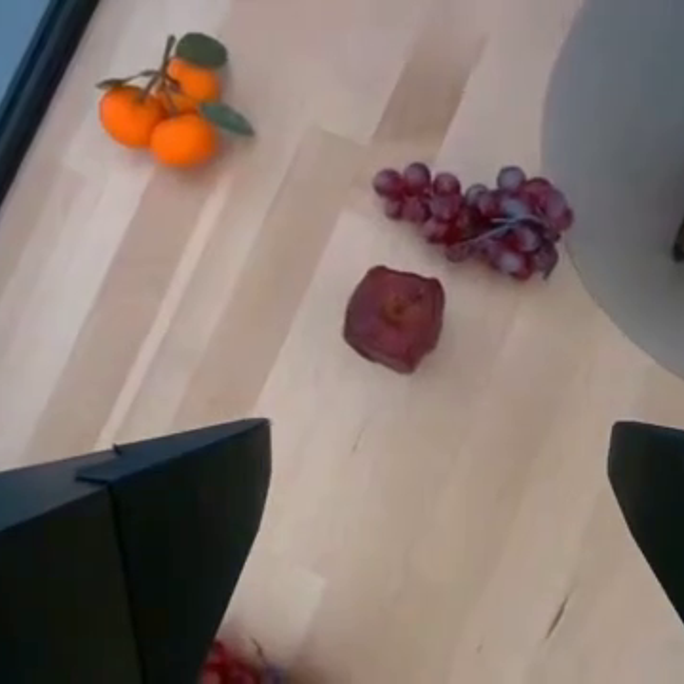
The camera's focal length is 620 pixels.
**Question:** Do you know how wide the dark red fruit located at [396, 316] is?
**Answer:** Approximately 5.6 centimetres.

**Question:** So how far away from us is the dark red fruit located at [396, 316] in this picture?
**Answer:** Approximately 34.9 centimetres.

